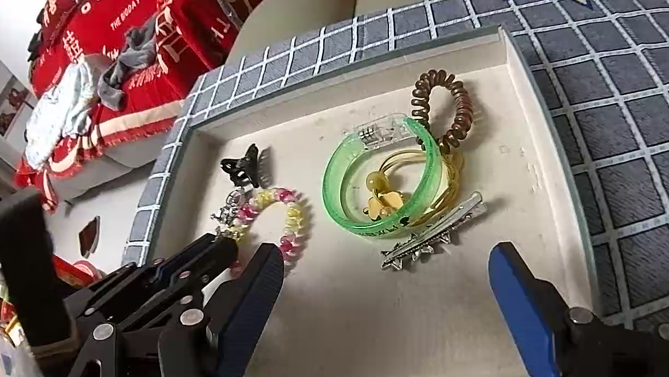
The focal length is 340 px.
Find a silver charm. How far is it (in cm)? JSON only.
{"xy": [419, 243], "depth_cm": 17.2}
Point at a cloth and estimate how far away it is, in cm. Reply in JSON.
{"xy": [137, 55], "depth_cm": 89.0}
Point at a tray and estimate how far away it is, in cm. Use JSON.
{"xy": [355, 332], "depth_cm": 16.3}
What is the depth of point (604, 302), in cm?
12.6
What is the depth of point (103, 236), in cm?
134.2
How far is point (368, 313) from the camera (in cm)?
16.6
